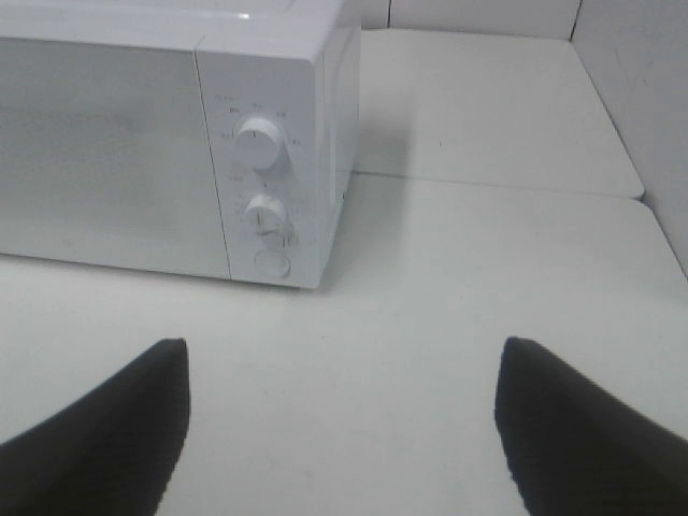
What's the actual width across the knob at (x=259, y=139)? Measure in inches. Reply in plain English.

The true width of the knob at (x=259, y=139) is 1.5 inches.

What's the range from the camera to the knob at (x=259, y=139)? Measure in inches. Reply in plain English.

Along the camera's viewing axis, the knob at (x=259, y=139) is 16.8 inches out.

Is the microwave or is the small round button at (x=273, y=263) the farther one from the camera? Reply in plain English.

Measured from the camera, the farther of the microwave and the small round button at (x=273, y=263) is the small round button.

